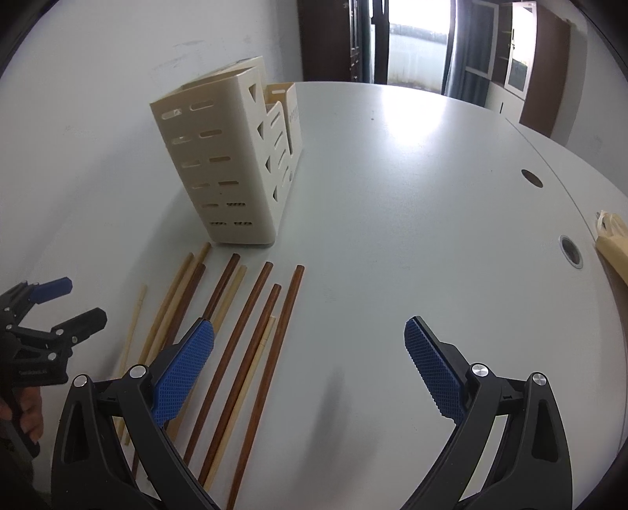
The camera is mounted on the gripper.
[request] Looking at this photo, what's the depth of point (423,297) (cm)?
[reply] 25.1 centimetres from the camera.
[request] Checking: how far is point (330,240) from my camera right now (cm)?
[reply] About 30.8 centimetres from the camera.
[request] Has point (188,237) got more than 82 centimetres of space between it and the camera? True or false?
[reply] false
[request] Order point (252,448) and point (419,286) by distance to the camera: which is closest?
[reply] That would be point (252,448).
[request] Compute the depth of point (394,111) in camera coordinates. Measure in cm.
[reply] About 56.3 centimetres.
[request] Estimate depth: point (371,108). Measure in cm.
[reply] I'd say 57.2 centimetres.
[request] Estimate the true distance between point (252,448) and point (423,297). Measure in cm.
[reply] Approximately 23.9 centimetres.
